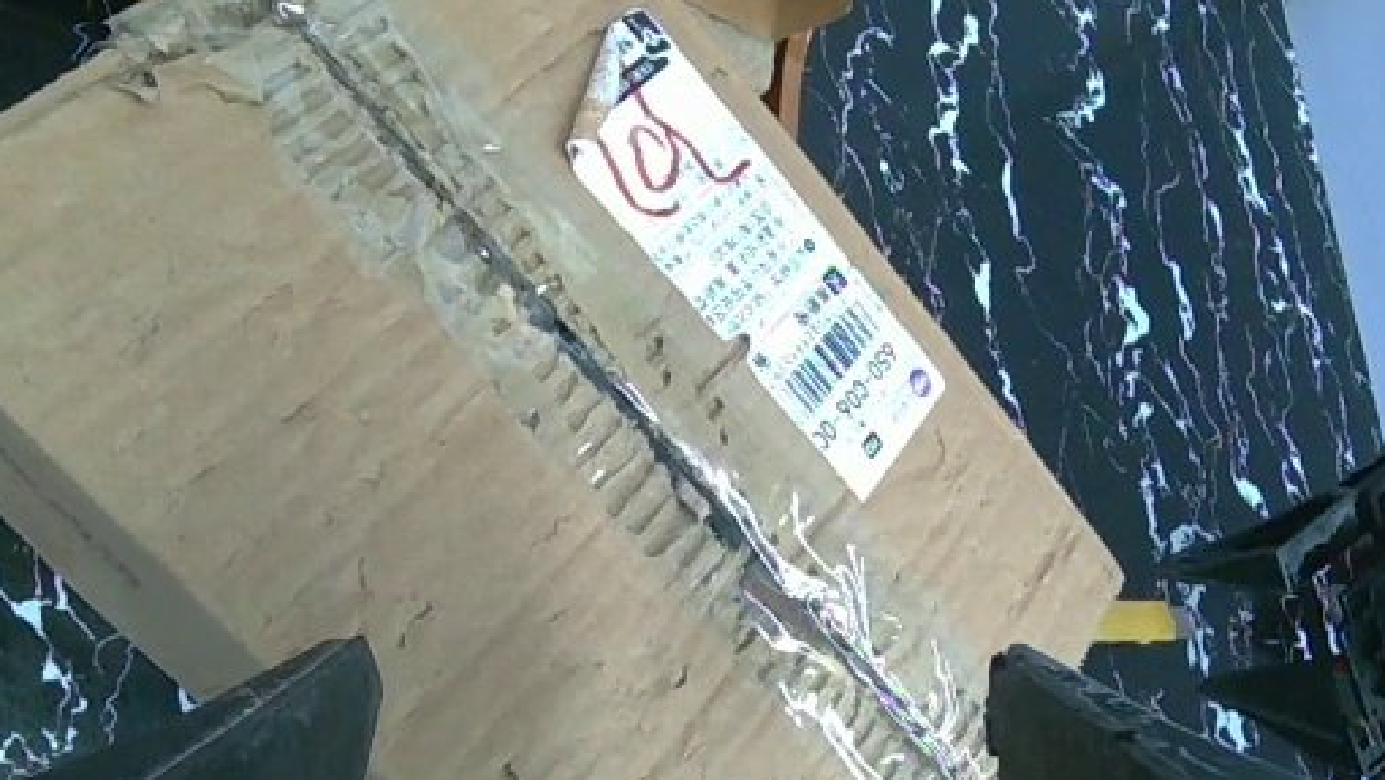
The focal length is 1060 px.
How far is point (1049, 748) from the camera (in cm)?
12.2
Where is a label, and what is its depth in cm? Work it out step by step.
Pixel: (663, 153)
Endpoints: (595, 73), (905, 445)
Size in pixels = √((905 - 595)² + (445 - 73)²) = 484 px
Physical size ≈ 11.9 cm
Depth = focal length × physical size / size in pixels = 1060 × 11.9 / 484 = 26.1 cm
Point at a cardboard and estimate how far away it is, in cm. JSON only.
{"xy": [199, 303], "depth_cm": 19.6}
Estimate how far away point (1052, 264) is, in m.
0.61
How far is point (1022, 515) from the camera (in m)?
0.29
